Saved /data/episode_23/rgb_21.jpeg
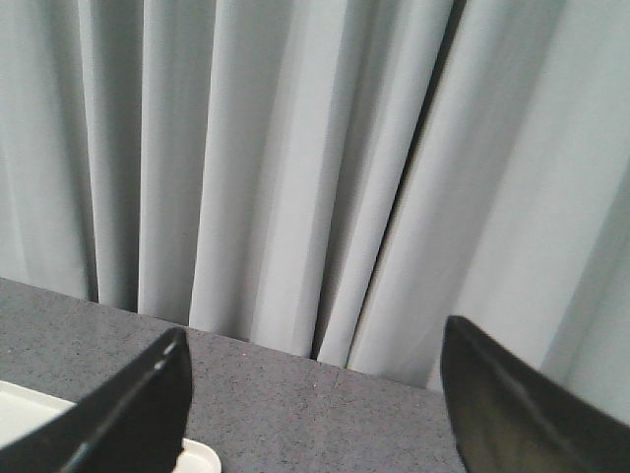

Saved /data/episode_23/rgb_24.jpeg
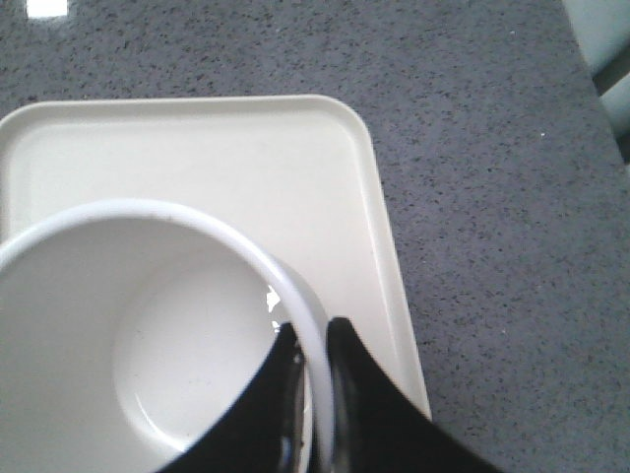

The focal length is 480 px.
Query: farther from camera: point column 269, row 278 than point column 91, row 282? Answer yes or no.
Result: No.
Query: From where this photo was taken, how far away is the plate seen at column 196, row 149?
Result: 29.7 cm or so.
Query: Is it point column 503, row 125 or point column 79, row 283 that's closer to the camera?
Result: The closer one is point column 79, row 283.
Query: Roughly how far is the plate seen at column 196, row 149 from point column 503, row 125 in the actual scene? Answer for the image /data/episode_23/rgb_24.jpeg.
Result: I'd say 21.6 cm.
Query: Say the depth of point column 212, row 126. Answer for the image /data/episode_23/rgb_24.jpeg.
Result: 30.3 cm, roughly.
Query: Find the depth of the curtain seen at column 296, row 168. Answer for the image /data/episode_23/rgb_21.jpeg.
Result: Somewhere near 60.0 cm.
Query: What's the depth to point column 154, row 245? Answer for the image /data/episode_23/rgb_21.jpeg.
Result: The camera is 69.3 cm from point column 154, row 245.
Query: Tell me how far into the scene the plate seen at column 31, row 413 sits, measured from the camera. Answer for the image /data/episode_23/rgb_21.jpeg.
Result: I'd say 52.1 cm.
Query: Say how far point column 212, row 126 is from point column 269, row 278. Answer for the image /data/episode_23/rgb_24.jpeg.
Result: approx 21.3 cm
